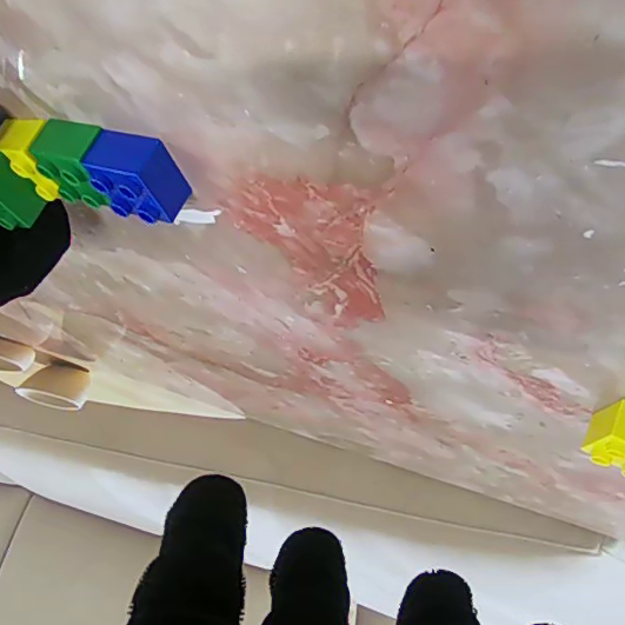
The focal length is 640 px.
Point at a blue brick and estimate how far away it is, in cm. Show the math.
Position in the image: (127, 161)
Opposite edges: (101, 132), (173, 219)
Span in the image = sqrt((173 - 101)^2 + (219 - 132)^2) = 113 px
Actual span ≈ 4.5 cm
Depth = focal length * actual span / span in the image = 640 * 4.5 / 113 = 25.5 cm
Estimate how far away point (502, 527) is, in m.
0.517
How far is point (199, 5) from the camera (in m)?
0.184
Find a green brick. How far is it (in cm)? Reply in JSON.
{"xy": [64, 140], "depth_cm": 27.1}
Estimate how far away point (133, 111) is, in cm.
24.5
